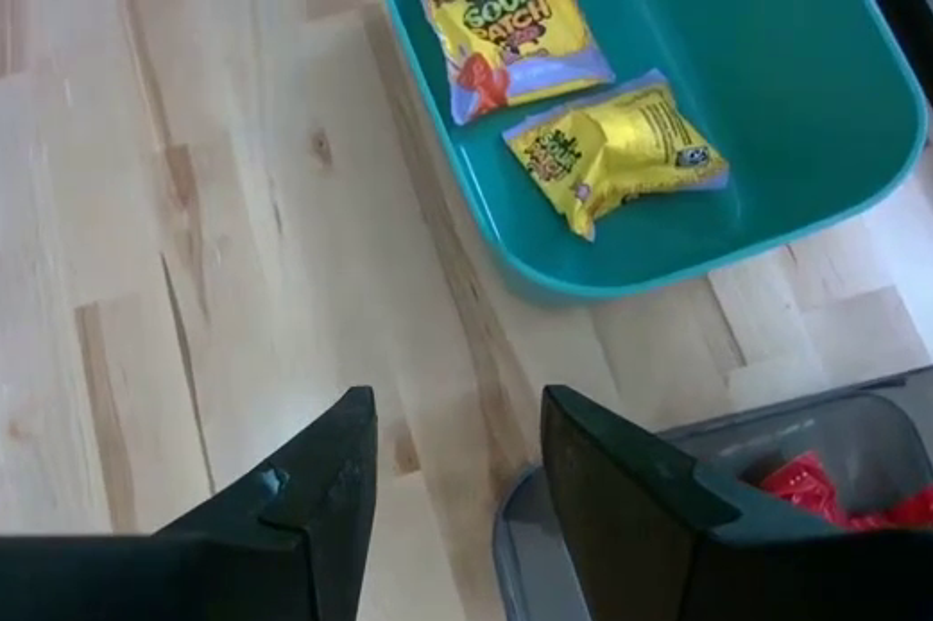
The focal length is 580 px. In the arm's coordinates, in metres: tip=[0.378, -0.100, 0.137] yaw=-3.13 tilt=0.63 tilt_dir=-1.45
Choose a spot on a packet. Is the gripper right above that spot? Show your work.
Packet: at (606, 151)
Spot straight below the gripper: (467, 450)
Offset right in the image ~ 0.056 m
Offset up in the image ~ 0.115 m
Image right, in the arm's axes = (cos(yaw), sin(yaw)) = (cos(-3.13), sin(-3.13)) = (-1.000, -0.012)
Image up, in the arm's axes = (-sin(yaw), cos(yaw)) = (0.012, -1.000)
Move = offset right * image right + offset up * image up = 0.056 * (-1.000, -0.012) + 0.115 * (0.012, -1.000) = (-0.055, -0.116) m
Goal = tip + move = (0.378, -0.100) + (-0.055, -0.116) = (0.323, -0.216) m
Distance to move = sqrt((-0.055)**2 + (-0.116)**2) = 0.128 m
Lined up (within 0.02 m)? 0.128 >= 0.02, so no
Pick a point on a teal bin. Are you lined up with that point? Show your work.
Teal bin: at (788, 72)
Spot straight below the gripper: (467, 450)
Offset right in the image ~ 0.125 m
Offset up in the image ~ 0.140 m
Image right, in the arm's axes = (cos(yaw), sin(yaw)) = (cos(-3.13), sin(-3.13)) = (-1.000, -0.012)
Image up, in the arm's axes = (-sin(yaw), cos(yaw)) = (0.012, -1.000)
Move = offset right * image right + offset up * image up = 0.125 * (-1.000, -0.012) + 0.140 * (0.012, -1.000) = (-0.123, -0.142) m
Goal = tip + move = (0.378, -0.100) + (-0.123, -0.142) = (0.255, -0.242) m
Distance to move = sqrt((-0.123)**2 + (-0.142)**2) = 0.188 m
Lined up (within 0.02 m)? 0.188 >= 0.02, so no
